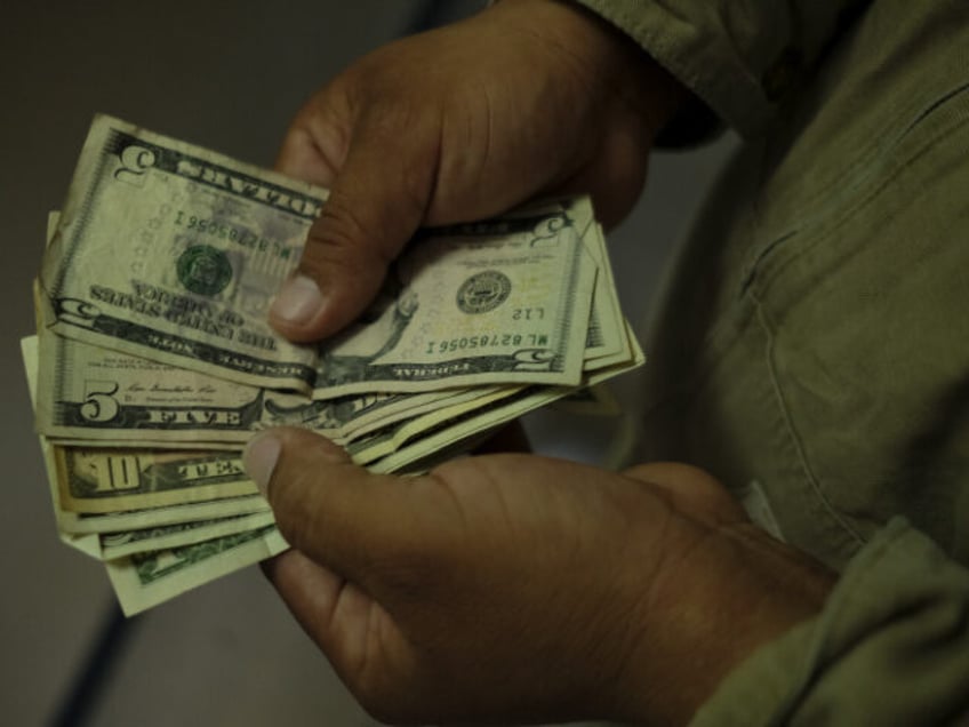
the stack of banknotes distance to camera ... 28.7 centimetres
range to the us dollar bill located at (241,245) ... 29.7 centimetres
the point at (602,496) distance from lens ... 22.1 centimetres
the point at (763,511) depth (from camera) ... 29.0 centimetres
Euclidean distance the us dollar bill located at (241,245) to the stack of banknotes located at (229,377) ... 3.7 centimetres
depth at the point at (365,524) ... 21.9 centimetres
